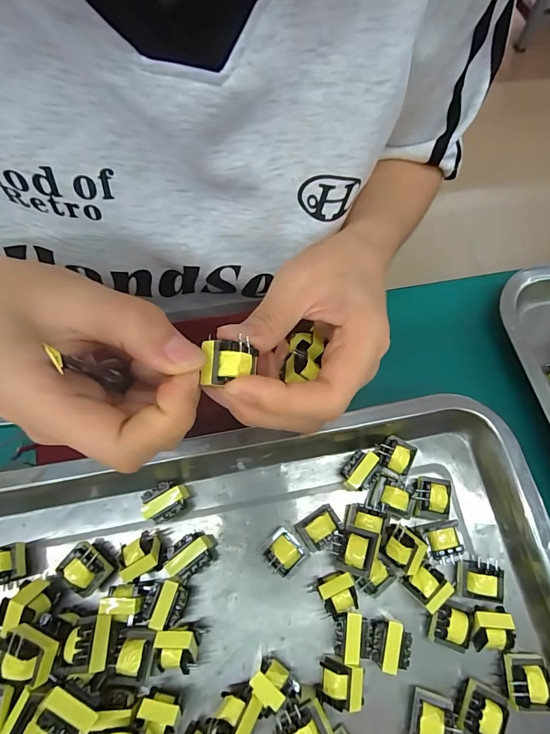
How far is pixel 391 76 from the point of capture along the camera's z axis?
0.664 feet

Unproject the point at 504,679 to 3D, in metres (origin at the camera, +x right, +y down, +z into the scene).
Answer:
(0.129, 0.177, 0.186)

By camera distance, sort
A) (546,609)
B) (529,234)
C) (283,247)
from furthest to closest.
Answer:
(529,234)
(283,247)
(546,609)

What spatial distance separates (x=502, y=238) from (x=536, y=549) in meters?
2.531

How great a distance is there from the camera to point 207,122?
0.672 ft

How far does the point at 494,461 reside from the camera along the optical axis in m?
0.231

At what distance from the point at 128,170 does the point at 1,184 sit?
0.212 feet

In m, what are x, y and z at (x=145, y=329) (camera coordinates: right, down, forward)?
(-0.049, -0.013, 0.151)

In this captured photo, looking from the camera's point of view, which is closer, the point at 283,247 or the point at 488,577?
the point at 488,577

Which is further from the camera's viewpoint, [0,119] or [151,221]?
[151,221]

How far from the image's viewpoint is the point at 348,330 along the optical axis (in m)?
0.178

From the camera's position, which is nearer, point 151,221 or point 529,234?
point 151,221

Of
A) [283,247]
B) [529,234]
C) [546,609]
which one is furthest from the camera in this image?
[529,234]

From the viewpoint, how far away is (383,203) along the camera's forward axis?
278 mm

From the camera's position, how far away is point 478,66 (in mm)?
277

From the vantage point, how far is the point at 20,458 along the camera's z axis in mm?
258

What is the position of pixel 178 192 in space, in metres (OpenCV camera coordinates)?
(-0.057, -0.103, 0.245)

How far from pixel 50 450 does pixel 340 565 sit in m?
0.202

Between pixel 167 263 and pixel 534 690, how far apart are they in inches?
12.91

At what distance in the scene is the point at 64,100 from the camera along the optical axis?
204mm

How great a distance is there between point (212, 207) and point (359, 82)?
10.5 centimetres

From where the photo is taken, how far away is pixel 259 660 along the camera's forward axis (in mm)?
202

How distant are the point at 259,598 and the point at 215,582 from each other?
29 mm
